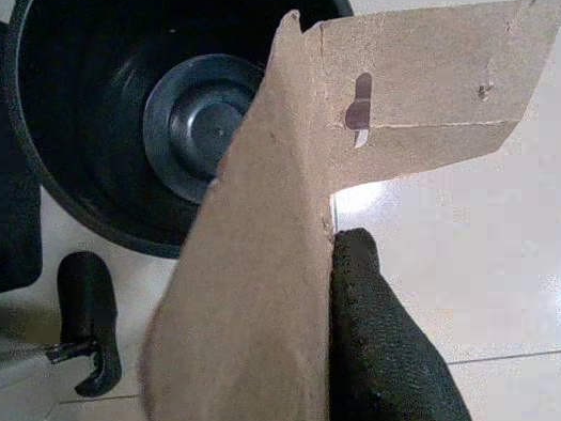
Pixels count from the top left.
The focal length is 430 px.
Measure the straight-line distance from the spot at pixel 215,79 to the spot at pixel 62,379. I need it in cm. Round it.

39 cm

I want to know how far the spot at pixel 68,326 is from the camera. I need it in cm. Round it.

53 cm

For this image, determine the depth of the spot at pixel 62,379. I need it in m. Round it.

0.44 m

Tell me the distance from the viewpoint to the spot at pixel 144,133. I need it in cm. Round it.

54 cm

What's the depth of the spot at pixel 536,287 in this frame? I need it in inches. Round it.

24 in

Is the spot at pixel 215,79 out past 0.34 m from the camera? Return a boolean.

true

